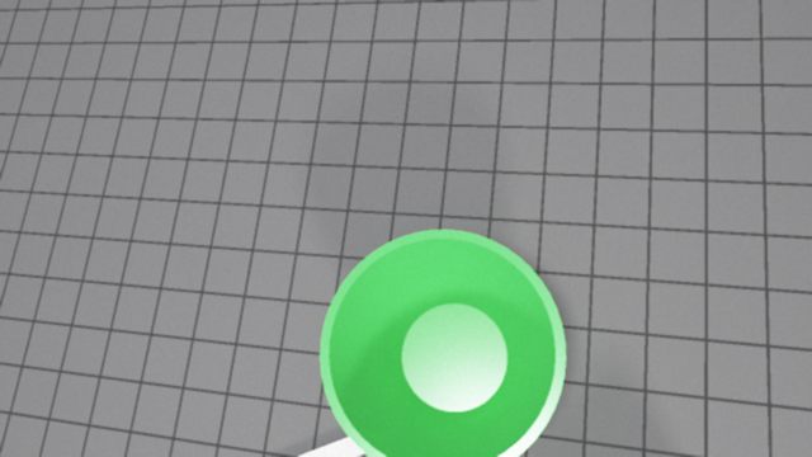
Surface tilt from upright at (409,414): 24°
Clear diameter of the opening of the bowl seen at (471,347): 8.6 cm
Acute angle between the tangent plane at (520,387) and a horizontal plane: 66°
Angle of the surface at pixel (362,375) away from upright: 23°
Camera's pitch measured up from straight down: 19°
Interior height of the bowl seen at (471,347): 4.6 cm
